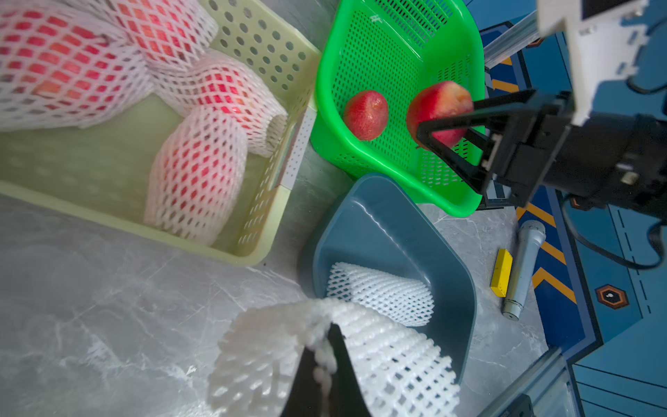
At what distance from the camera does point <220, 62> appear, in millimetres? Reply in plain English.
In this image, the depth of point <220, 62> is roughly 203 mm.
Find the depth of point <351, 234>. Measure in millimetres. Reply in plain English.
From the lens, point <351, 234> is about 312 mm away.
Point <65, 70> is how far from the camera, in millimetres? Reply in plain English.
Point <65, 70> has a depth from the camera of 154 mm.
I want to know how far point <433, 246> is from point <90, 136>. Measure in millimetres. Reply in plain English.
From point <433, 246> to point <90, 136> it is 387 mm.
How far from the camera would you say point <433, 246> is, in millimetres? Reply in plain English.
Looking through the camera, point <433, 246> is about 326 mm away.
